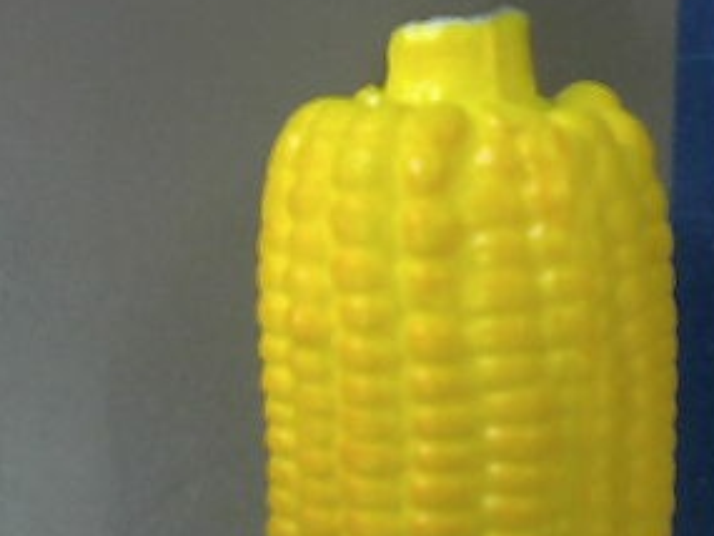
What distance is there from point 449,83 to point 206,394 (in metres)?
0.065

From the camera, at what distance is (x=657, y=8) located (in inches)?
6.29

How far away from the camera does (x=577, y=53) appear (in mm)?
161

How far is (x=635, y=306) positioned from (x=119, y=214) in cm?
7.6

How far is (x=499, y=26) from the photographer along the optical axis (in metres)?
0.135

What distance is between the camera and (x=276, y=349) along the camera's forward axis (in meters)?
0.137

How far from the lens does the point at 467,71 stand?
0.435 ft

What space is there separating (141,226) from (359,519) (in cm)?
5.9

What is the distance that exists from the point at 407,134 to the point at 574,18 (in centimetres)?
4.6

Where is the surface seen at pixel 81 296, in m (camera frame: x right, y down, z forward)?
(-0.039, 0.004, 0.170)

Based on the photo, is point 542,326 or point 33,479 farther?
point 33,479

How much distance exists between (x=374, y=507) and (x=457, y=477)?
0.010 meters

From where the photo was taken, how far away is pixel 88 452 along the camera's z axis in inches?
6.82

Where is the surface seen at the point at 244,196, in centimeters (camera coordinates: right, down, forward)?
(-1.6, -1.0, 16.7)

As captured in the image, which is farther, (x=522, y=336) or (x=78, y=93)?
(x=78, y=93)

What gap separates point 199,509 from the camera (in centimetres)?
17.4

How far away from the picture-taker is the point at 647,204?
0.132 m

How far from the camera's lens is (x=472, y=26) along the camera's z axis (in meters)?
0.135

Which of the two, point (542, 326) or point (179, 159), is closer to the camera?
point (542, 326)

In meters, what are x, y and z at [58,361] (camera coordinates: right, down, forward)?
(-0.043, 0.014, 0.171)
